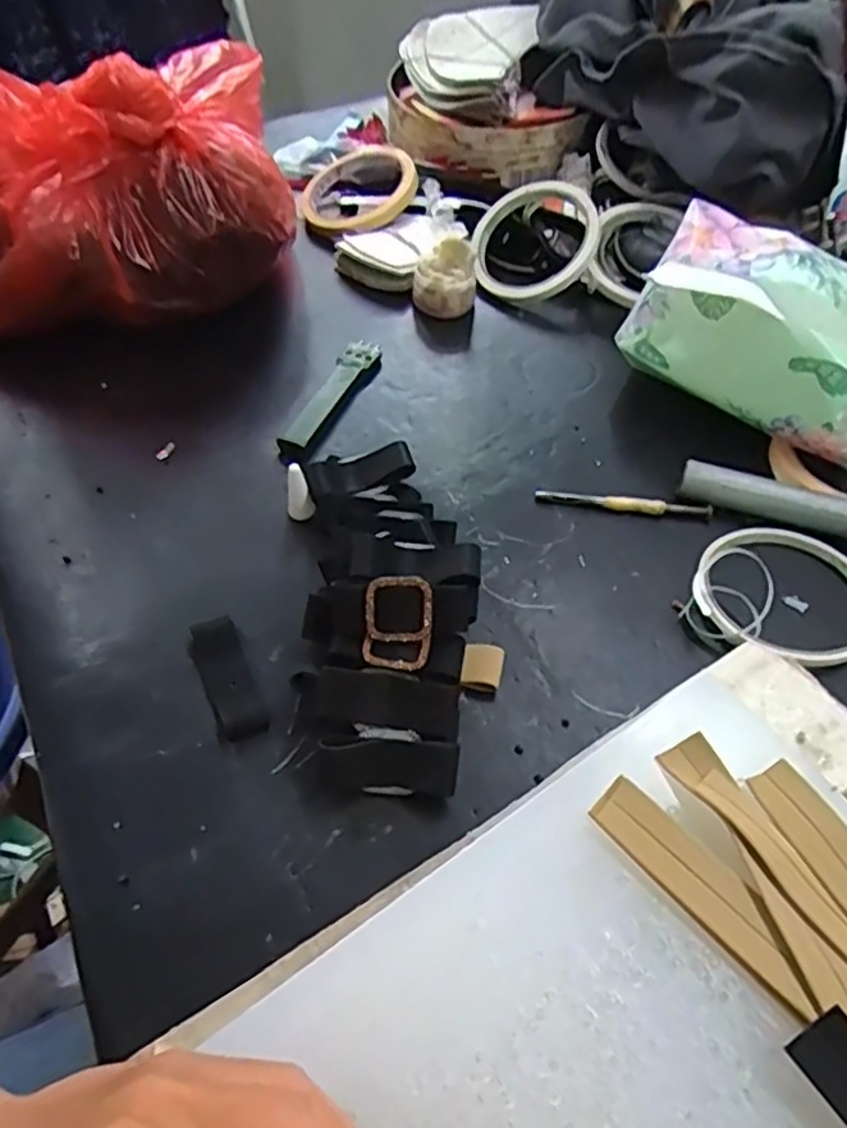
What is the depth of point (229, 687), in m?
0.341
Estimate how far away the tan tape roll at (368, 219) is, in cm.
57.9
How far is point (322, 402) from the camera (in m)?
0.448
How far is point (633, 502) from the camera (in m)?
0.403
